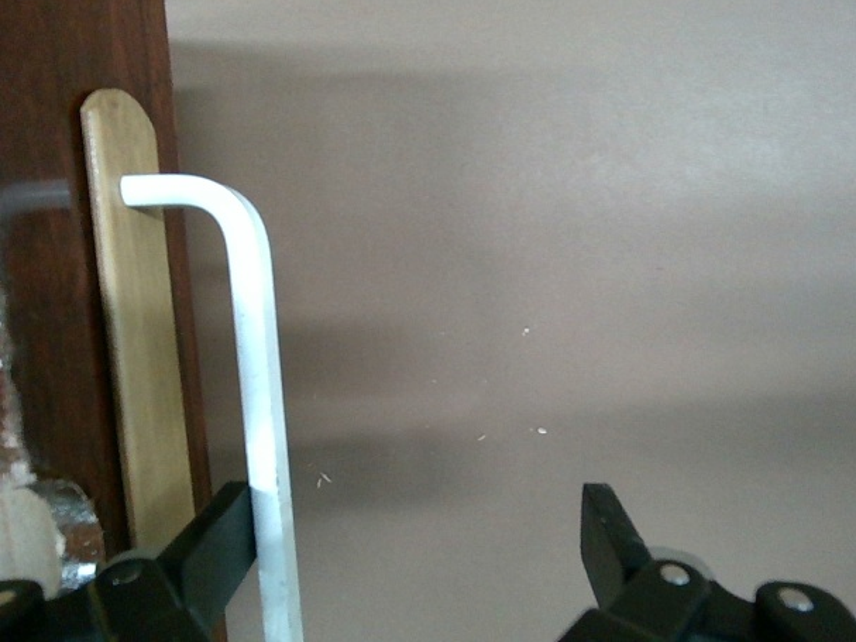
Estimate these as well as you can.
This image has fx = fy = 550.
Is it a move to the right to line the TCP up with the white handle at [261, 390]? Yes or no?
No
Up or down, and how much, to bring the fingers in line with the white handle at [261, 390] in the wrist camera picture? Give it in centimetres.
Offset is 4.4 cm up.
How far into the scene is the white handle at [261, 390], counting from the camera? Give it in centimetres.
About 13.8 cm from the camera.
